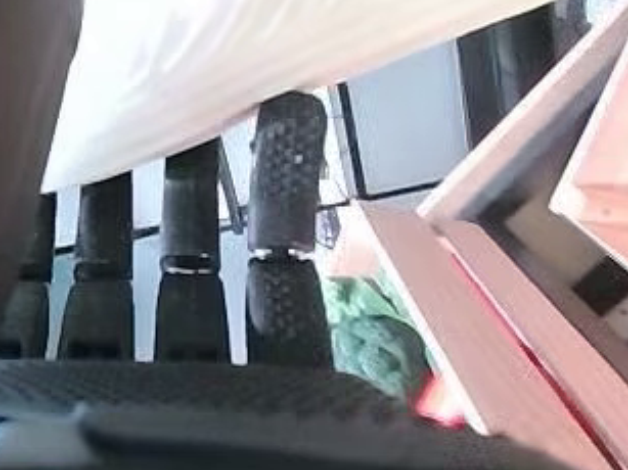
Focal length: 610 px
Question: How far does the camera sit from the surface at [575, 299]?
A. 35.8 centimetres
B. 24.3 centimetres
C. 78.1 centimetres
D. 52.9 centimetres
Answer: D

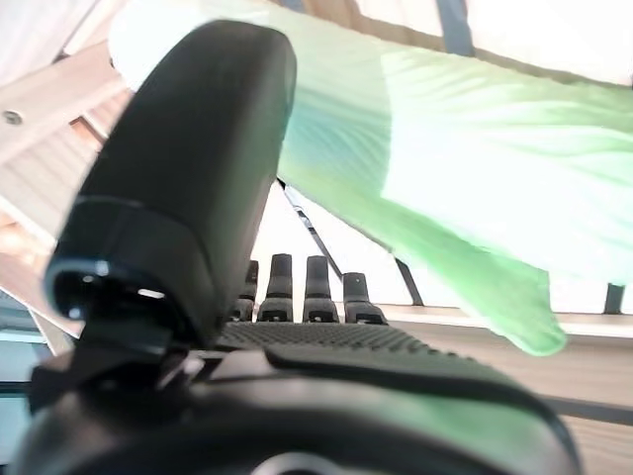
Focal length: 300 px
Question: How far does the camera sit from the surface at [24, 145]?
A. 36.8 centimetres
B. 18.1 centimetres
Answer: B

